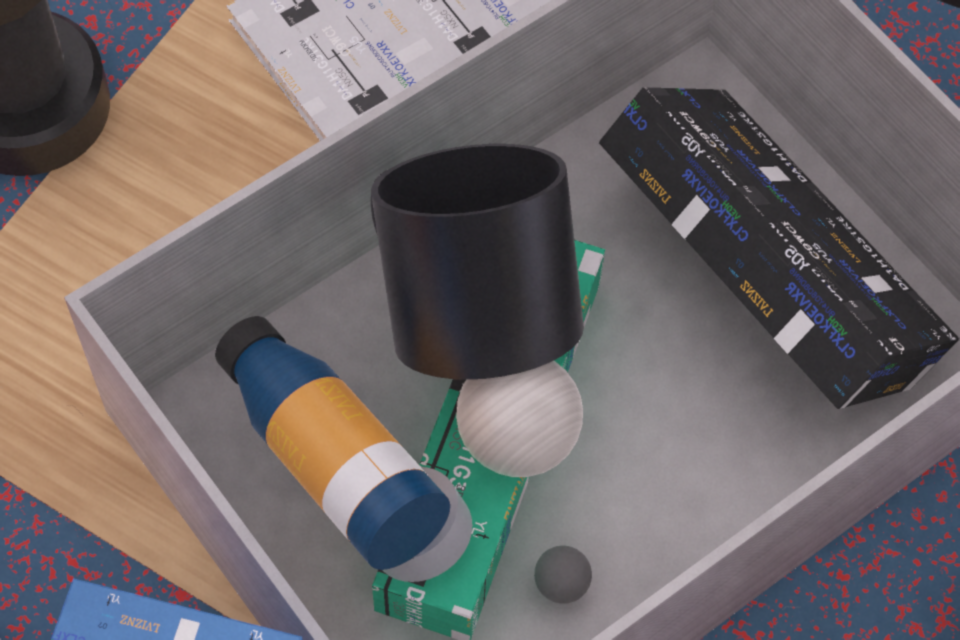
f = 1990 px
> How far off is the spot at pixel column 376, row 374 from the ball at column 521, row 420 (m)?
Looks like 0.130 metres.
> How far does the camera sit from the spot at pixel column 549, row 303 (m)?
It's roughly 0.862 metres from the lens.
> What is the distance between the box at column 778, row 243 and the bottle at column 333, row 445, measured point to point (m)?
The distance is about 0.230 metres.
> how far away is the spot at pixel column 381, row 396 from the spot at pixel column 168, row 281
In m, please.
Roughly 0.129 metres.
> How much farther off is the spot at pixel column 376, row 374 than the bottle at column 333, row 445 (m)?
0.127 metres, approximately.
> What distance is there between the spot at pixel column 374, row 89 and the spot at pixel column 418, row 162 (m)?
It comes to 0.143 metres.
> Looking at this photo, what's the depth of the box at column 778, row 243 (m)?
About 0.917 metres from the camera.
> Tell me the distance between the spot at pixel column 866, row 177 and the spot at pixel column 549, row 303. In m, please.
Approximately 0.229 metres.
